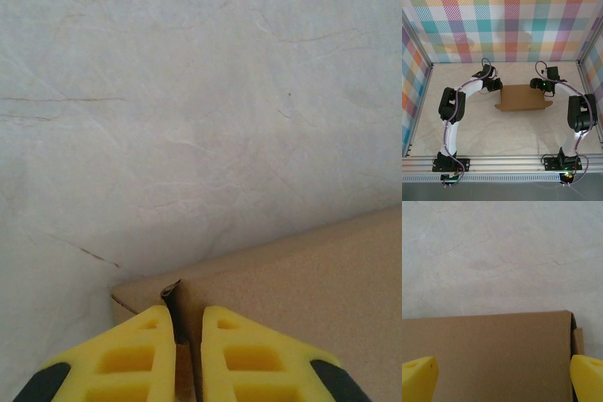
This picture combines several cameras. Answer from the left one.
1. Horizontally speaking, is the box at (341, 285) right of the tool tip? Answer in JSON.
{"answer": true}
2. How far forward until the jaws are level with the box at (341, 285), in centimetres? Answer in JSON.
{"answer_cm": 3.8}
